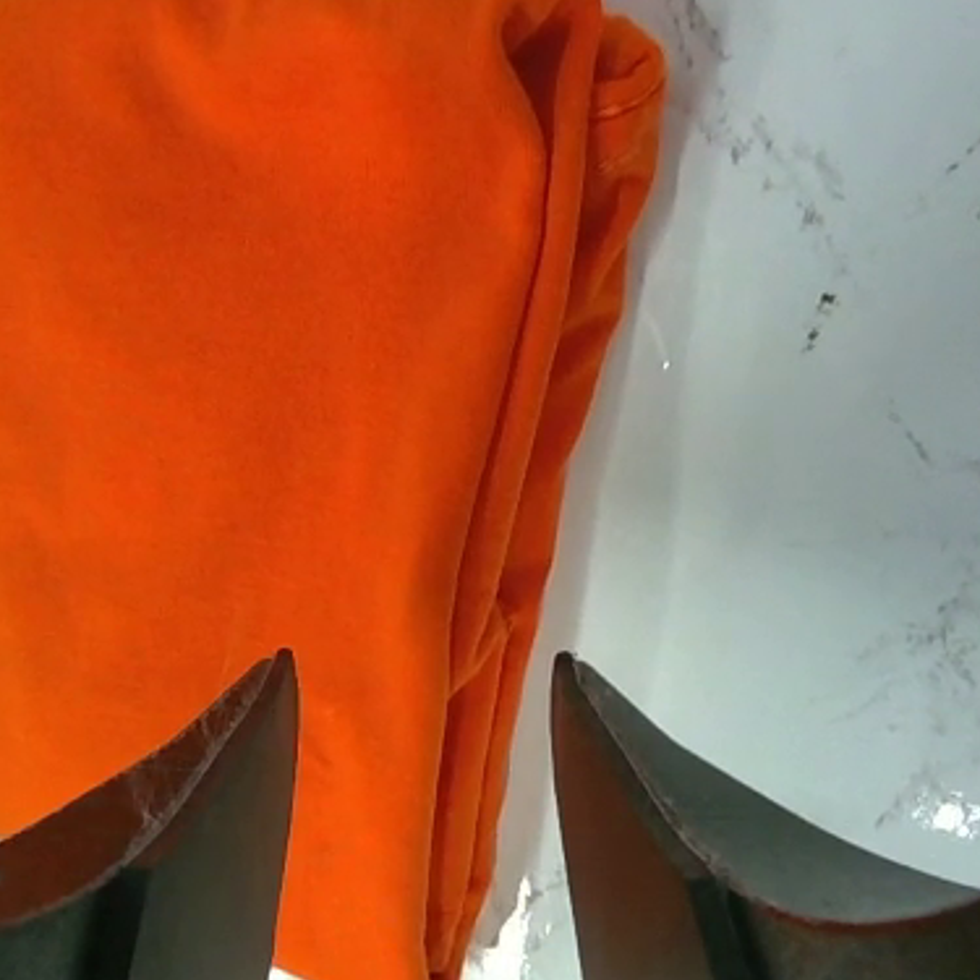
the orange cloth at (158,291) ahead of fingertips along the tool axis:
6.7 centimetres.
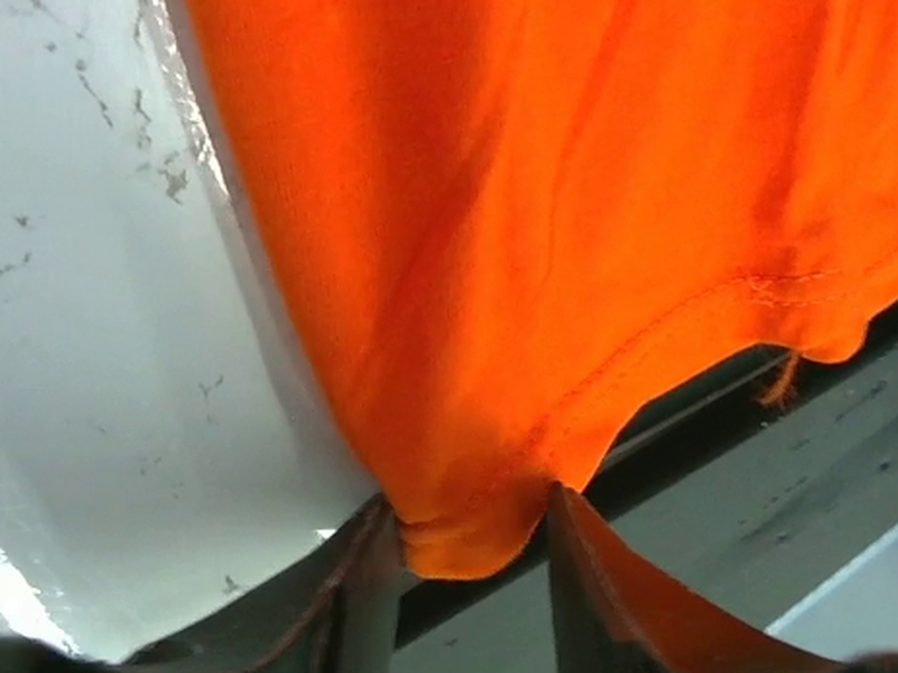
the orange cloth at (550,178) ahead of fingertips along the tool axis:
3.3 centimetres.
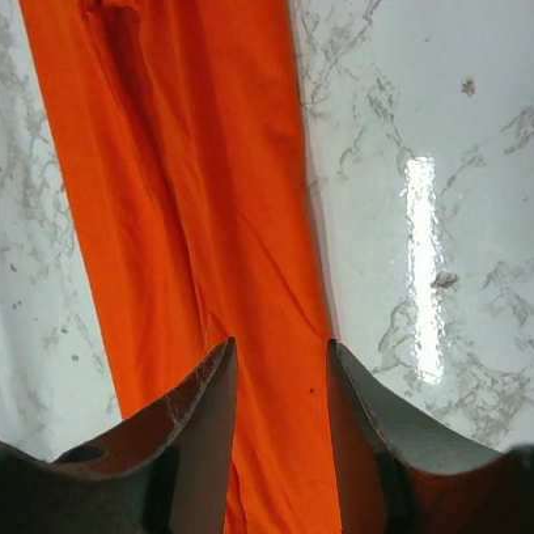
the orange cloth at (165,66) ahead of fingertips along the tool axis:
19.2 centimetres.
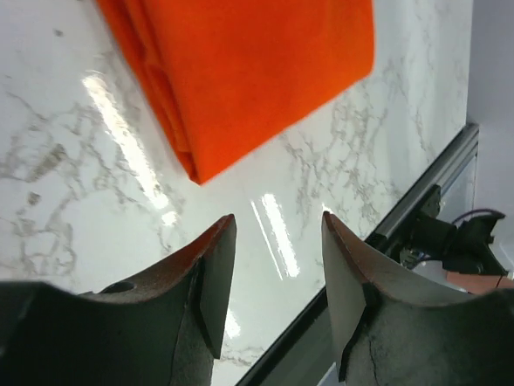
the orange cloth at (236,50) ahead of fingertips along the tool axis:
13.3 centimetres.
